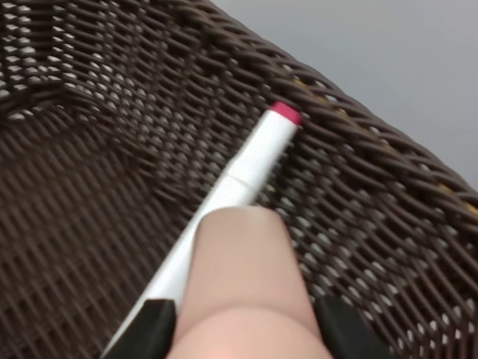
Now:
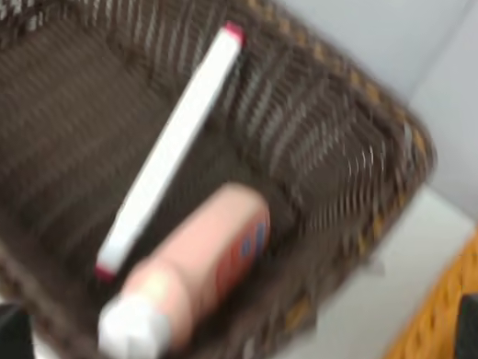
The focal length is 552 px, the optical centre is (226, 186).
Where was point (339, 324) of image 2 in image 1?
out of view
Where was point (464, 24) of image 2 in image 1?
out of view
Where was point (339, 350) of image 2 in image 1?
out of view
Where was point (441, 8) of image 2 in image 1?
out of view
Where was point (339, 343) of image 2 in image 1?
out of view
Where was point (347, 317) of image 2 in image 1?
out of view
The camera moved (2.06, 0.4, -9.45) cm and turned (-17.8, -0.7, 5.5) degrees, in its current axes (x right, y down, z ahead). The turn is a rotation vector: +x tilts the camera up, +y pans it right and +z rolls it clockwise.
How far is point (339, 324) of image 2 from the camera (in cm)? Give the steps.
In image 1: out of view, so can't triangulate
Estimated depth ≈ 33.8 cm
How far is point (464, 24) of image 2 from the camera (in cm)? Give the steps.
In image 1: out of view, so can't triangulate
Estimated depth ≈ 32.8 cm
